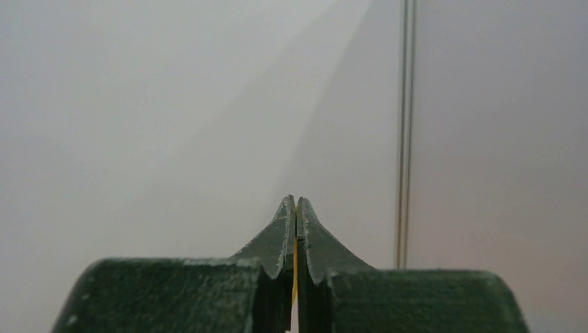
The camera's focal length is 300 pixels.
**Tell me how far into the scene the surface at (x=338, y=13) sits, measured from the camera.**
Somewhere near 56.8 centimetres.

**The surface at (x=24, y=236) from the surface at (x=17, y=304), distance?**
I get 6.6 centimetres.

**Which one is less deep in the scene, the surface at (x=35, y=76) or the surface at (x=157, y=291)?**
I'd say the surface at (x=157, y=291).

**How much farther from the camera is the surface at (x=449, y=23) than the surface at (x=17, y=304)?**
Looks like 40.6 centimetres.

